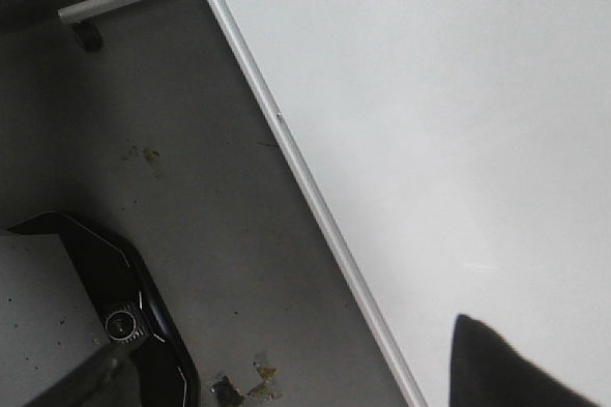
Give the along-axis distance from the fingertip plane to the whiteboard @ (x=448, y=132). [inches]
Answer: 9.3 in
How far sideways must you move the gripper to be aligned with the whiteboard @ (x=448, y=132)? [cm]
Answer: 9.9 cm right
